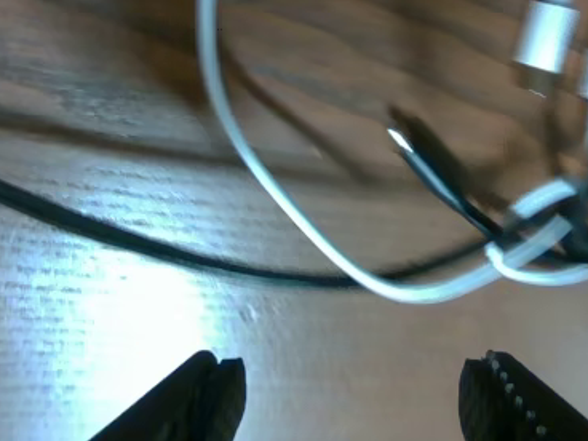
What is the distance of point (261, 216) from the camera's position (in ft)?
0.47

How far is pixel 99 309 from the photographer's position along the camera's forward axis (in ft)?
0.48

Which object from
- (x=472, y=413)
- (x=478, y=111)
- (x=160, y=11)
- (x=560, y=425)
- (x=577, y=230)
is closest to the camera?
(x=560, y=425)

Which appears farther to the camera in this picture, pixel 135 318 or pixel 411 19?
pixel 135 318

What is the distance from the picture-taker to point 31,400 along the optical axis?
156mm

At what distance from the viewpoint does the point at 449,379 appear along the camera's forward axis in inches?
7.49

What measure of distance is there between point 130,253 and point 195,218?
19mm

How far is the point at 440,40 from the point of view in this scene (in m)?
0.13

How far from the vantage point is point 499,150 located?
0.494 ft

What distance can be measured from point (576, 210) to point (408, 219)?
6.3 centimetres

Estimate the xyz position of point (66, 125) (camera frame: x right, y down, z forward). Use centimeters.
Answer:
(-5.2, -2.2, 12.4)

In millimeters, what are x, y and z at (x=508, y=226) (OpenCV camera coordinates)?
(71, 2, 164)

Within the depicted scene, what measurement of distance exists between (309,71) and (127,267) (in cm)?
7.0

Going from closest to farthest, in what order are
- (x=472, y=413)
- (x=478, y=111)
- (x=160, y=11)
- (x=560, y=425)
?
(x=560, y=425)
(x=472, y=413)
(x=160, y=11)
(x=478, y=111)

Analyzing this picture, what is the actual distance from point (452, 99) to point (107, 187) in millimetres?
93

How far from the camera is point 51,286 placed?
5.56 inches

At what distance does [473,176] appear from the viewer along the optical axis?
15.3cm

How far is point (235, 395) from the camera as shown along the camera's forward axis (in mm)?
104

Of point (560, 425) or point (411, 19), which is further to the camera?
point (411, 19)

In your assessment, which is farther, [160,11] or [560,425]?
[160,11]

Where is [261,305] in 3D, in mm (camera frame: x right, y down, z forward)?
(-9, 25, 158)

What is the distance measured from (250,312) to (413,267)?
0.05 m

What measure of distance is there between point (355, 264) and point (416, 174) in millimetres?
33
